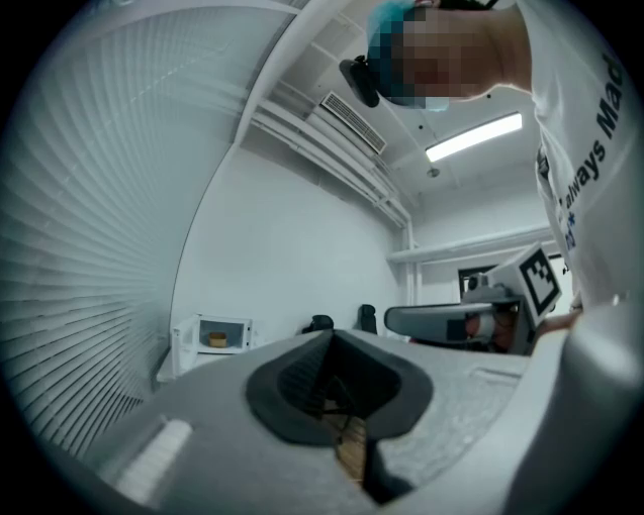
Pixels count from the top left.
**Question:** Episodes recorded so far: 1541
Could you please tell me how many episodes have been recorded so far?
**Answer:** 1541 episodes

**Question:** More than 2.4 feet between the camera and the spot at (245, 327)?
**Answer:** yes

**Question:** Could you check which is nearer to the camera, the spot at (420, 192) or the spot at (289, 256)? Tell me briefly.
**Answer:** Pretty sure it's the spot at (289, 256).

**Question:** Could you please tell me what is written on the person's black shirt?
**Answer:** The shirt is actually white, and the dark lettering on it includes "always Mad".

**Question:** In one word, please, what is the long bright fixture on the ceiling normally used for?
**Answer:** Lighting

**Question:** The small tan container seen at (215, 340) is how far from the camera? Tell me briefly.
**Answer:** Depth: 3 feet.

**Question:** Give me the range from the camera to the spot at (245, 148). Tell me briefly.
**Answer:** 5 feet from the camera.

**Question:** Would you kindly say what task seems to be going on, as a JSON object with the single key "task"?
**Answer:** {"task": "a person is handling a gripper device with a black-and-white marker on it"}

